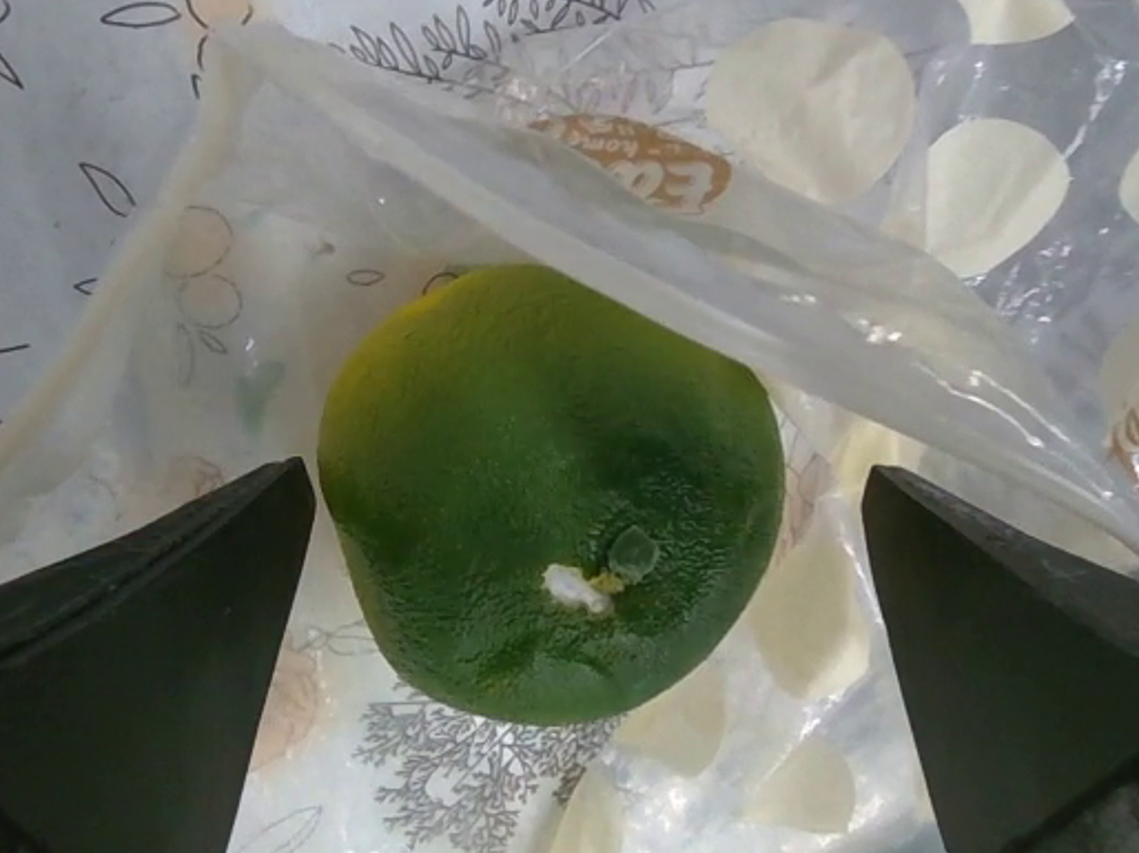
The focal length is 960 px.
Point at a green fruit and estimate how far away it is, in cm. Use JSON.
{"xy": [548, 446], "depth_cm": 13.1}
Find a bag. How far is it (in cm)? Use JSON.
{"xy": [927, 169], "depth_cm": 15.8}
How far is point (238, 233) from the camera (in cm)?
15.2
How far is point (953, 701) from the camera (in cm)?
11.2
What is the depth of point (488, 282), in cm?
14.2
